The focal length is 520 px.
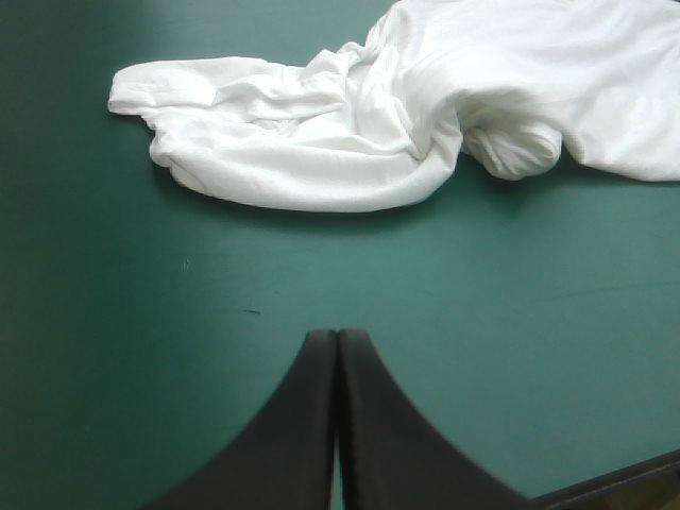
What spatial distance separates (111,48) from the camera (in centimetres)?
40.2

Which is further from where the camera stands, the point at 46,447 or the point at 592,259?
the point at 592,259

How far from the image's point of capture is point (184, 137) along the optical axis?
34.6cm

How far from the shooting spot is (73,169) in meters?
0.33

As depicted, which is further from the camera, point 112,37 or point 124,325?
point 112,37

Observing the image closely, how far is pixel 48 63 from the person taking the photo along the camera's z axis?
386 millimetres

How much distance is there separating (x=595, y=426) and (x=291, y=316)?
16.3 cm

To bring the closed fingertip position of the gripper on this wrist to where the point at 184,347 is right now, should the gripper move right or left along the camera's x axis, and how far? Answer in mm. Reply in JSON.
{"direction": "left", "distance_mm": 79}

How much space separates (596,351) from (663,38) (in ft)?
1.10

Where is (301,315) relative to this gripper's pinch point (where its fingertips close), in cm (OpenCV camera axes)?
(-2.0, 1.5, 16.6)

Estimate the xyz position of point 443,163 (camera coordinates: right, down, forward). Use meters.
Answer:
(0.070, -0.043, 0.341)

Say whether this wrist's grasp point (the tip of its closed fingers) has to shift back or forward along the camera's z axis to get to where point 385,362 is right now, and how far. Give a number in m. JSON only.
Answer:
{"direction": "forward", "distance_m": 0.154}

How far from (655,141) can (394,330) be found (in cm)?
25.8

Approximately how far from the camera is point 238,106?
37.5 cm

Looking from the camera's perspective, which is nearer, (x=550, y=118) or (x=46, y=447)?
(x=46, y=447)

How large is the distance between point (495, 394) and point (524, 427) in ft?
0.06

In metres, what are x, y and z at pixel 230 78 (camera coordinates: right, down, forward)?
(-0.078, -0.112, 0.392)

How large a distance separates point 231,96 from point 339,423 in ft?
1.04

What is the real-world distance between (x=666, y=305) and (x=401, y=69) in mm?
243

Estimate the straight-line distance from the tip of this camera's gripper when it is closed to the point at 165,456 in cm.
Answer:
15.9

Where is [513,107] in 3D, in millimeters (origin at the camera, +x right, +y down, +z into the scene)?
(112, -77, 334)

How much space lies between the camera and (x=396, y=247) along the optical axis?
12.51 inches

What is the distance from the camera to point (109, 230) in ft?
1.01

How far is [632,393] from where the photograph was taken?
27.7 centimetres

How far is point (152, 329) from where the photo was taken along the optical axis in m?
0.27
